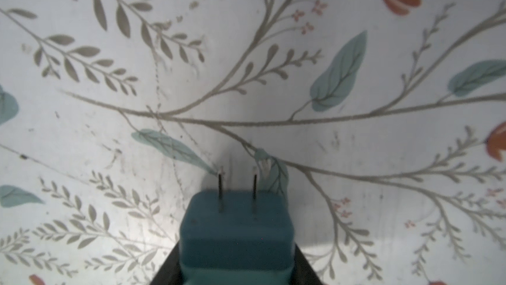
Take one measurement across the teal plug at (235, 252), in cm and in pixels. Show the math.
Physical size ≈ 4.0 cm
Edges: (179, 252), (294, 252)
Apparent size = 294 - 179 = 115 px
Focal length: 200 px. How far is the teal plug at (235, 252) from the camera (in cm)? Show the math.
Depth = focal length * physical size / apparent size = 200 * 4.0 / 115 = 7.0 cm
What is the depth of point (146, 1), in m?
0.074
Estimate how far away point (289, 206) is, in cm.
9.3
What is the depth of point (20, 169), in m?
0.092
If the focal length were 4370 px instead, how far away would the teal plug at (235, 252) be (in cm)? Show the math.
Depth = focal length * physical size / apparent size = 4370 * 4.0 / 115 = 152.0 cm
